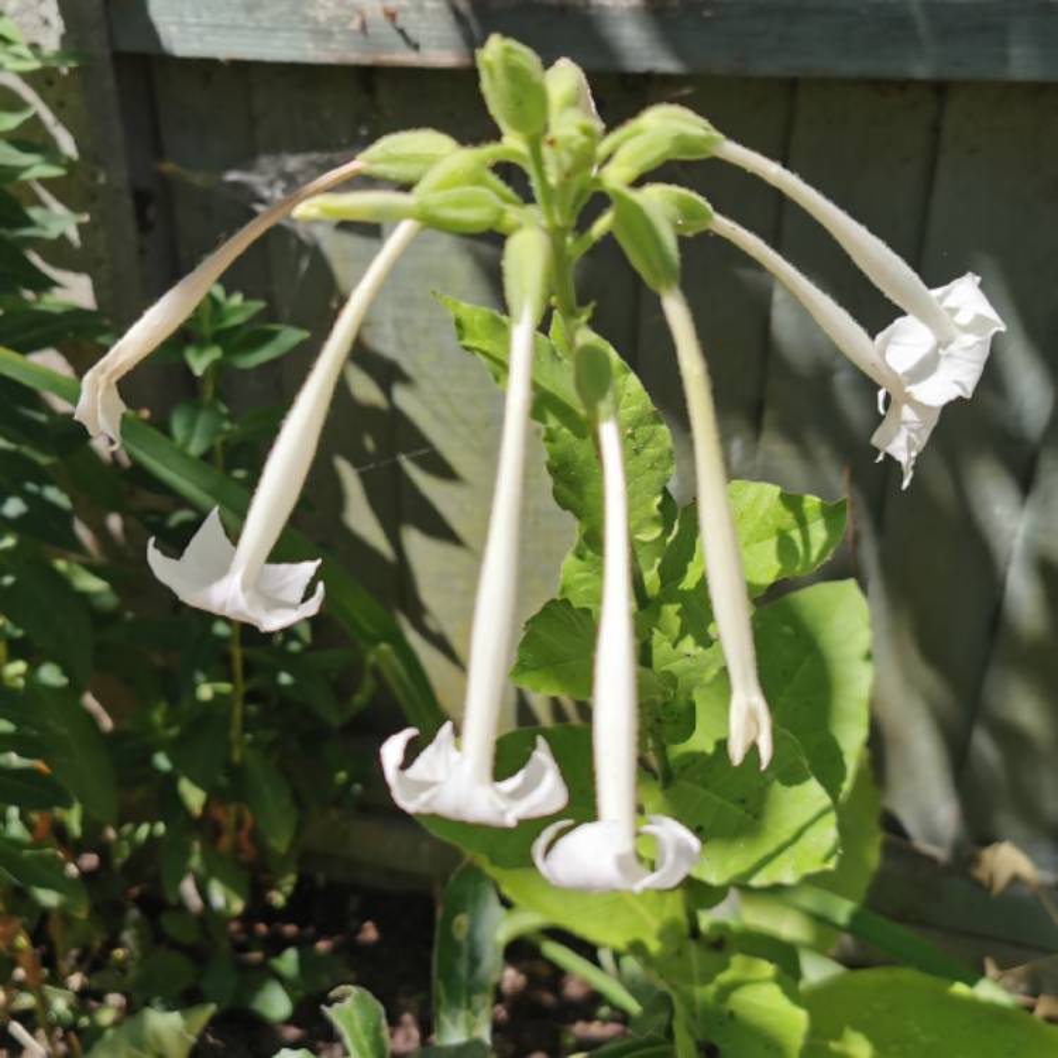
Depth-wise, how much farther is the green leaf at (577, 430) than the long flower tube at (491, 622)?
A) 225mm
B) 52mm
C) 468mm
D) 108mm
B

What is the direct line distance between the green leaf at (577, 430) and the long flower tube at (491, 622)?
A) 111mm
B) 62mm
B

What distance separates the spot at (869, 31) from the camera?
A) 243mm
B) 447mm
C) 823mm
B

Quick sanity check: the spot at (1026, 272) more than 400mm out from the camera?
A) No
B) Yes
B

